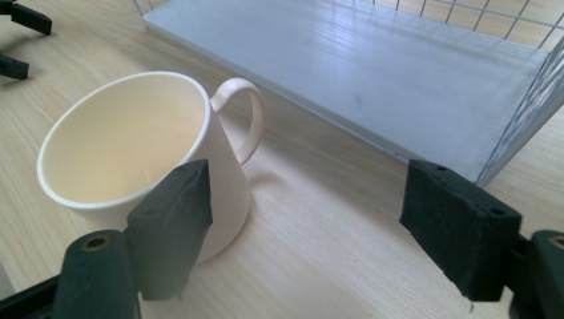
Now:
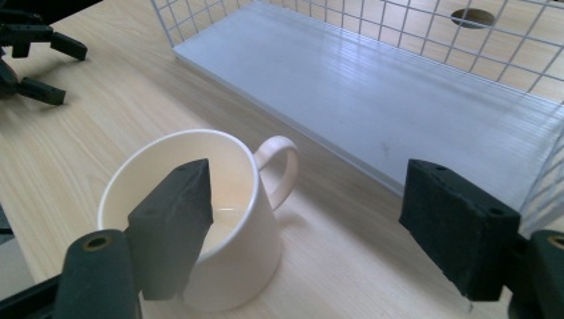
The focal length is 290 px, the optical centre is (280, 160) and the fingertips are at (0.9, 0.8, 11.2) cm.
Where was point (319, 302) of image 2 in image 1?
[290, 253]
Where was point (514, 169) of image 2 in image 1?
[490, 113]
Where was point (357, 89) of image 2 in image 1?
[348, 53]
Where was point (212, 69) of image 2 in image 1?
[182, 35]
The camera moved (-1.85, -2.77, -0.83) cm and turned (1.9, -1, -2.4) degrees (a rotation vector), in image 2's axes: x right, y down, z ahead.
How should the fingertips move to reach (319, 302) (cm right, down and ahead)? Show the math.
Match in image 1: (290, 253)
Lens distortion: small
With the camera's turn undone = (290, 253) rotated by (-1.9, 1, 2.4) degrees = (291, 264)
Parallax in y = 264 - 302 = -38 px
Pixels from centre = 264 - 160 = 104 px
Depth = (focal length · move down - pixels from centre · move ahead) / parallax = (290 · (-2.77) - 104 · (-0.83)) / (-38) = (-803.3 - (-86.32)) / (-38) = -716.98 / (-38) = 18.9 cm
Right of the camera ≈ 2.6 cm
Down from the camera ≈ 9.4 cm
From the fingertips = (right, down, depth) - fingertips = (2.6, 9.4, 18.9) - (0.9, 0.8, 11.2) = (1.7, 8.6, 7.7) cm
Would closing now pinch that exact spot? no
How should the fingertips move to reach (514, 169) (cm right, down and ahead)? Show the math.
Match in image 1: (490, 113)
Lens distortion: small
With the camera's turn undone = (490, 113) rotated by (-1.9, 1, 2.4) degrees = (498, 131)
Parallax in y = 131 - 169 = -38 px
Pixels from centre = 131 - 160 = -29 px
Depth = (focal length · move down - pixels from centre · move ahead) / parallax = (290 · (-2.77) - (-29) · (-0.83)) / (-38) = (-803.3 - 24.07) / (-38) = -827.37 / (-38) = 21.8 cm
Right of the camera ≈ 17.8 cm
Down from the camera ≈ 0.7 cm
From the fingertips = (right, down, depth) - fingertips = (17.8, 0.7, 21.8) - (0.9, 0.8, 11.2) = (16.9, -0.1, 10.6) cm
Would closing now pinch that exact spot? no
